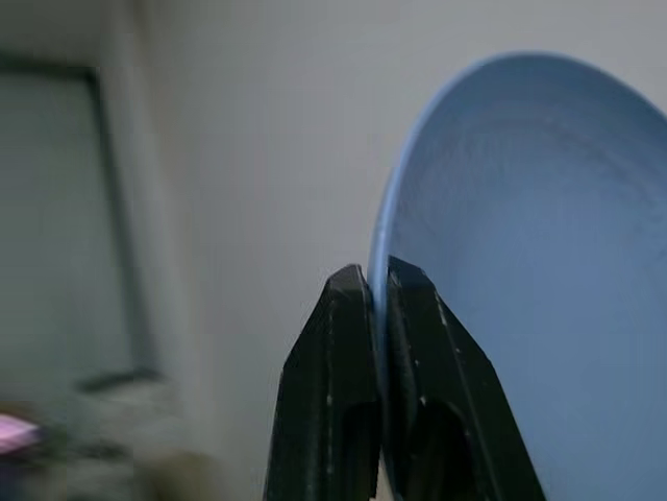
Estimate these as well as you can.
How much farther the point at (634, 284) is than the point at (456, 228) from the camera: 0.031m.
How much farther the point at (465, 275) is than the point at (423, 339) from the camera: 0.057m.
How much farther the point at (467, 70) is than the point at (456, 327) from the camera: 0.044m.
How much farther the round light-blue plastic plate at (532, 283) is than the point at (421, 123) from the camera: 0.035m.
